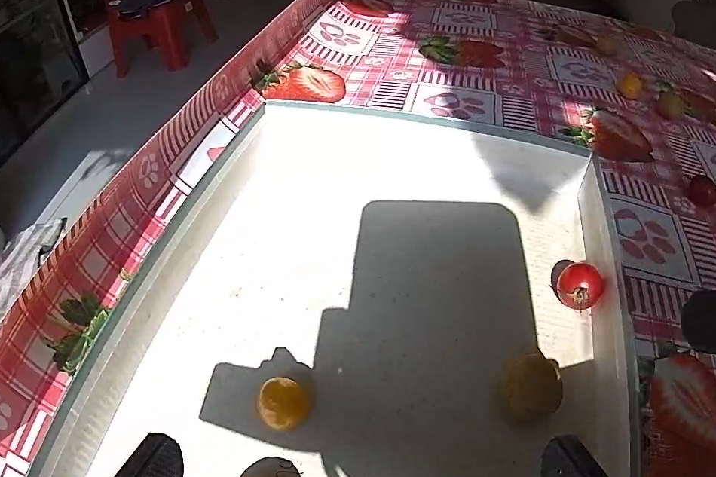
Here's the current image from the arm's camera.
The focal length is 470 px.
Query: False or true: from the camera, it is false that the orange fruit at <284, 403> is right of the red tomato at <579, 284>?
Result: True
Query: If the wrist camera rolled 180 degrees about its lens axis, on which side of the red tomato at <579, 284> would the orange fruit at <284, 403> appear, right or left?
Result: Right
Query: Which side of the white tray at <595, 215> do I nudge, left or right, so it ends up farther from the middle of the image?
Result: Left
